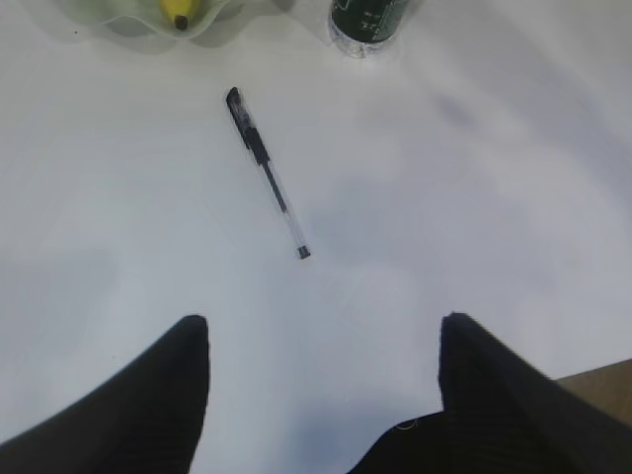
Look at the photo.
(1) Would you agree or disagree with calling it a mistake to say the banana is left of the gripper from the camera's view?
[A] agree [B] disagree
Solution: [B] disagree
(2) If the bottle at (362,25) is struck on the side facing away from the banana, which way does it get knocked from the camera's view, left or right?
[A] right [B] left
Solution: [B] left
